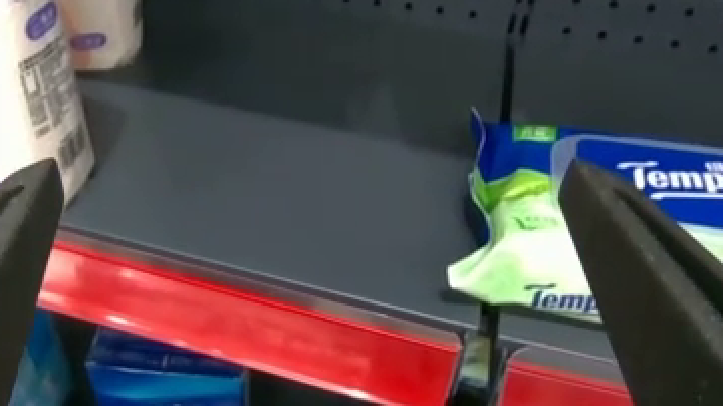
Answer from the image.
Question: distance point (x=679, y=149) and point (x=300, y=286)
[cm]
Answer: around 19.5 cm

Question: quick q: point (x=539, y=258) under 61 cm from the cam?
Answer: yes

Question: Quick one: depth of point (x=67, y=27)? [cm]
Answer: around 40.8 cm

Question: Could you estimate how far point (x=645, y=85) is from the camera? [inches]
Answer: around 19.5 in

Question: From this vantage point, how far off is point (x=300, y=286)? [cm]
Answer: around 31.6 cm

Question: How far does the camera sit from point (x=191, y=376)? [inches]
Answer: around 22.8 in

